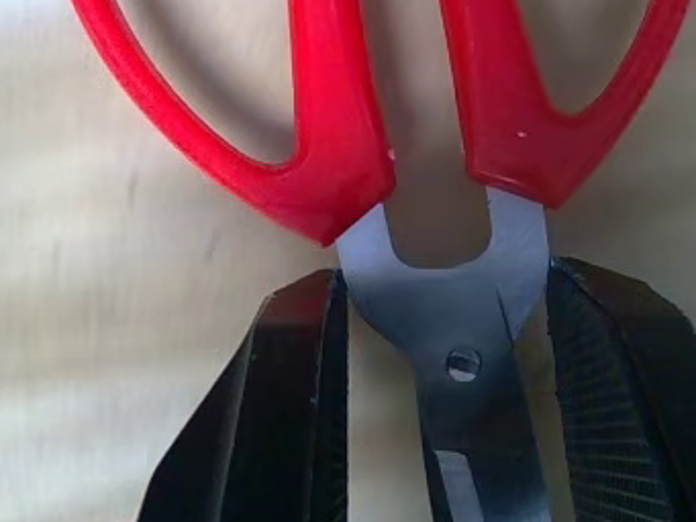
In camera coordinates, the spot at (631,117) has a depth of 9.8 cm.
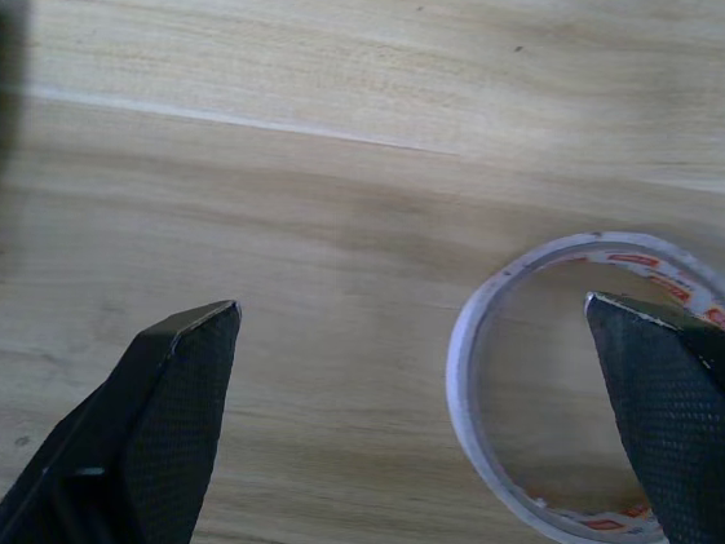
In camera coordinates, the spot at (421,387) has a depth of 15.4 cm.
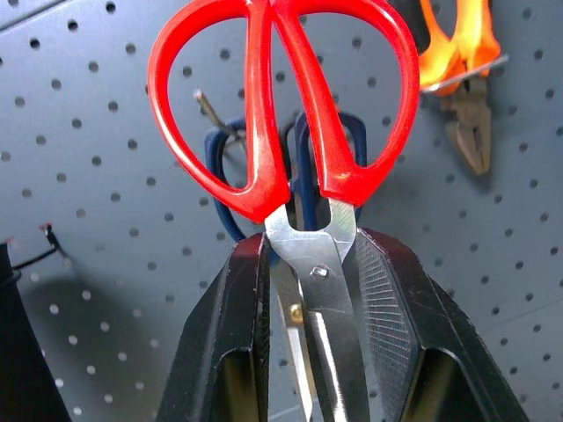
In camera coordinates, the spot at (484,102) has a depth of 20.4 cm.
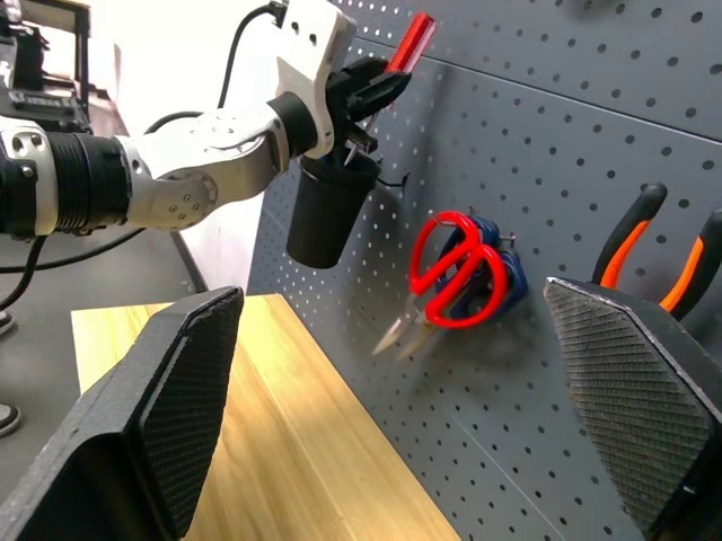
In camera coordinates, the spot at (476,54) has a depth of 37.9 cm.
